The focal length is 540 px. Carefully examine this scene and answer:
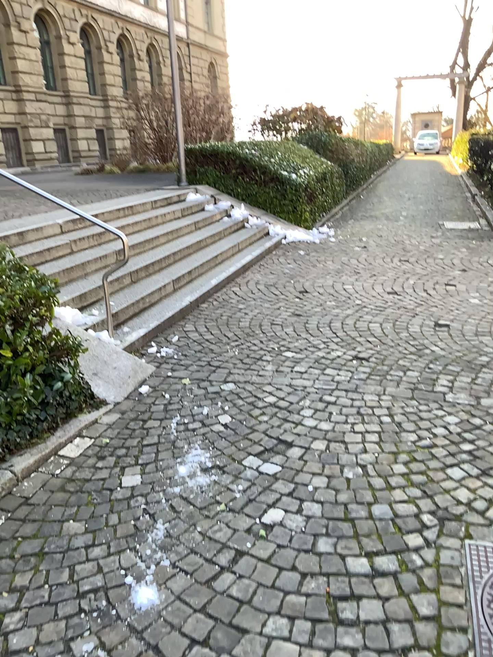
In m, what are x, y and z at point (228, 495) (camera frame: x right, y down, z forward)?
(-0.08, 0.84, 2.63)

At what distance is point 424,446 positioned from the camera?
2.98 metres

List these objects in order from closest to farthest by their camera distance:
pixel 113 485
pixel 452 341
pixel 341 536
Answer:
pixel 341 536 → pixel 113 485 → pixel 452 341

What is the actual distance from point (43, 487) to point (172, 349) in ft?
6.40

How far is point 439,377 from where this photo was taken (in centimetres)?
386

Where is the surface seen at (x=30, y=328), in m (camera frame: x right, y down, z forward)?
(-1.24, 0.04, 3.13)

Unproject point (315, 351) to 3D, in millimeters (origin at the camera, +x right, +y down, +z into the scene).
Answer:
(571, 246, 4406)

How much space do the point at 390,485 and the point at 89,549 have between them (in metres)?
1.42

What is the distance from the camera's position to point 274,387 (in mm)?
3809

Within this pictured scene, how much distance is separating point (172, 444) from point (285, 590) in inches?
50.0

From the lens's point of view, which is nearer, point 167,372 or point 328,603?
point 328,603

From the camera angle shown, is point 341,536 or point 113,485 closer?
point 341,536

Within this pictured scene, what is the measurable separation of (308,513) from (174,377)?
1.85 meters

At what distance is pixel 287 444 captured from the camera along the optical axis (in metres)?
3.07

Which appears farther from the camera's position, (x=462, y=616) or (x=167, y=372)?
(x=167, y=372)

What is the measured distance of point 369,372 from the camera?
4.00m

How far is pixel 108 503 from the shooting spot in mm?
2637

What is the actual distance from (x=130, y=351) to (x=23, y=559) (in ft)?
7.74

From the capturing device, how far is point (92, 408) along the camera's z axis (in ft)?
11.7

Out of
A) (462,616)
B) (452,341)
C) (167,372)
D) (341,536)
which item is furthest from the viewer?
(452,341)

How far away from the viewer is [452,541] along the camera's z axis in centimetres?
226

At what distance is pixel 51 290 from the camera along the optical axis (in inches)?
131

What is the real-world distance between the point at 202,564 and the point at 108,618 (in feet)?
1.35
